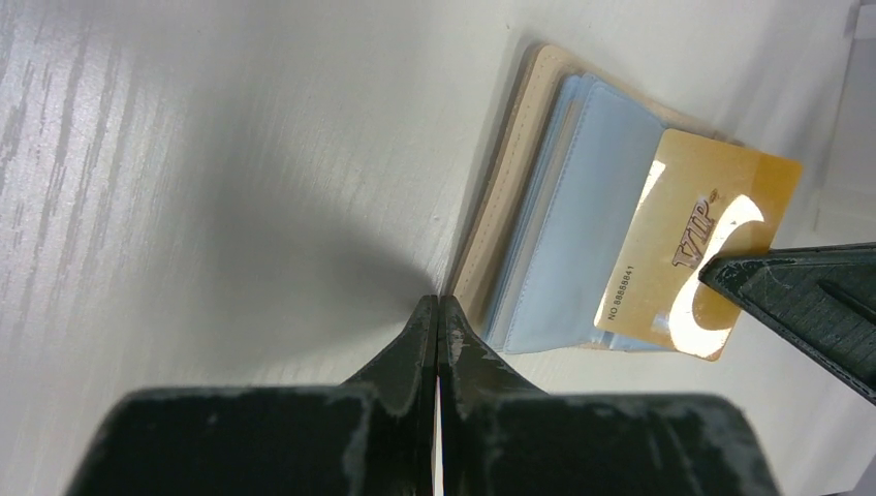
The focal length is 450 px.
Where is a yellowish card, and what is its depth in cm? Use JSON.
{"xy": [719, 186], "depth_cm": 17.2}
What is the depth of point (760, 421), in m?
0.337
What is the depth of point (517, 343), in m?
0.165
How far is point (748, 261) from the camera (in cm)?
17.1
